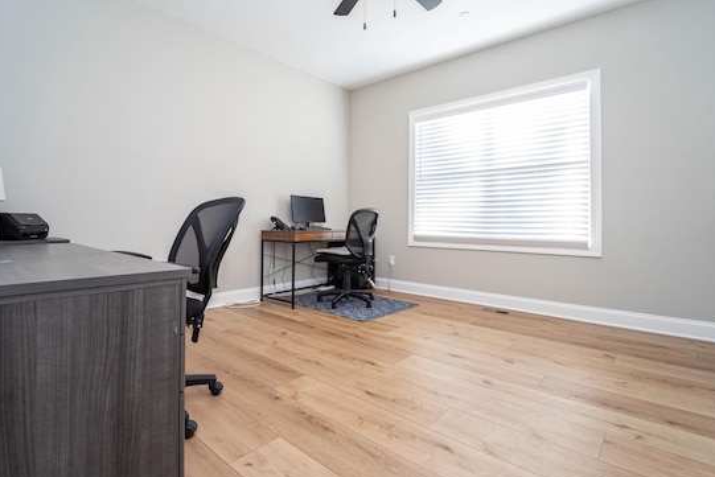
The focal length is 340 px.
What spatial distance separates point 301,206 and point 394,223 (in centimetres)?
120

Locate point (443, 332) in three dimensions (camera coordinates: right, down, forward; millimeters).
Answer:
(665, 728, 2620)

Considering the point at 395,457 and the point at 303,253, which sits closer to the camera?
the point at 395,457

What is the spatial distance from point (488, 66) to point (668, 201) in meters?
2.00

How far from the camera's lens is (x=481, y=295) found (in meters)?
3.52

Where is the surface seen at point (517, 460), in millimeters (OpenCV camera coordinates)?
(563, 783, 1194)

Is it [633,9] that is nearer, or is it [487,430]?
[487,430]

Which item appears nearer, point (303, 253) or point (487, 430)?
point (487, 430)

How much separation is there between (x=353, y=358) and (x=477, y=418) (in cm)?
82

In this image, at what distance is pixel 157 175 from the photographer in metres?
2.82

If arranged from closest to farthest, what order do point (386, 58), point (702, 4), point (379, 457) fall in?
point (379, 457) → point (702, 4) → point (386, 58)

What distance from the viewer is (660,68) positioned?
2.64 metres

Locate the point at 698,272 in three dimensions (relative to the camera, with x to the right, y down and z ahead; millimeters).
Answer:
(2533, 254, 2535)

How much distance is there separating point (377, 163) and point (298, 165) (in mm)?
1056

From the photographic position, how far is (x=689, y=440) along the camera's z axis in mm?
1322

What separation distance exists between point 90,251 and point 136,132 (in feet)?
5.58

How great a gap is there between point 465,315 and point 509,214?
111cm

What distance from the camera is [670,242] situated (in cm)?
263

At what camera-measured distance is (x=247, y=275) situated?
3524 mm

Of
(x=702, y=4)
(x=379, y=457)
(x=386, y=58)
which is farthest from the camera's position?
(x=386, y=58)

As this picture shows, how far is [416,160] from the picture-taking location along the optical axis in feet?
13.3

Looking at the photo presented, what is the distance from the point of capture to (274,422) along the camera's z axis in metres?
1.40

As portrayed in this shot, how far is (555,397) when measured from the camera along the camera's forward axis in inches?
65.2
